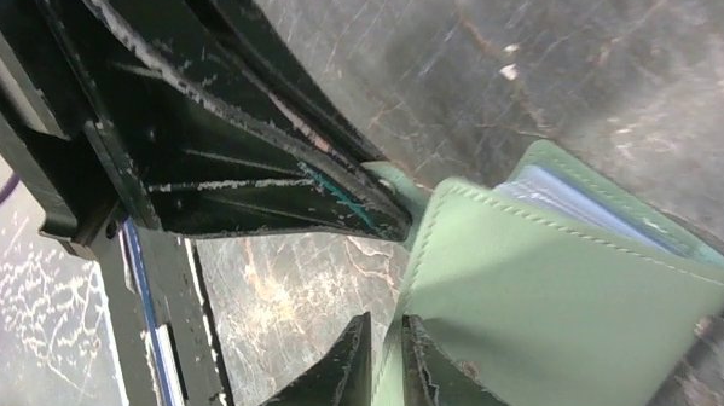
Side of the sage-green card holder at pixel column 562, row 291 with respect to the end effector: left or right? right
